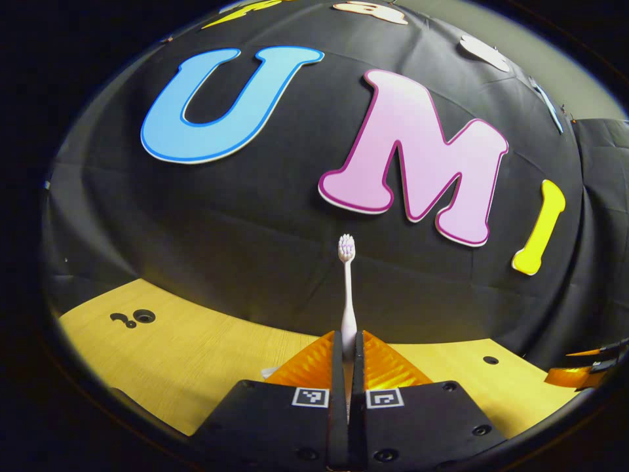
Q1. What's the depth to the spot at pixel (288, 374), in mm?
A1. 81 mm.

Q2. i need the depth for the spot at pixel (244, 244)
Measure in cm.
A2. Depth: 35.9 cm.

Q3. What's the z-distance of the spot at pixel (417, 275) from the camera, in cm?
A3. Estimated at 36.4 cm.

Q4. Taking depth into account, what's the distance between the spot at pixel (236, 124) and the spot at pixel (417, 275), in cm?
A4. That's roughly 45.5 cm.

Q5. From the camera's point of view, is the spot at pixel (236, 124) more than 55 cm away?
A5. no

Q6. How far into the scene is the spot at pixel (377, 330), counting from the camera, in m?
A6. About 0.407 m.

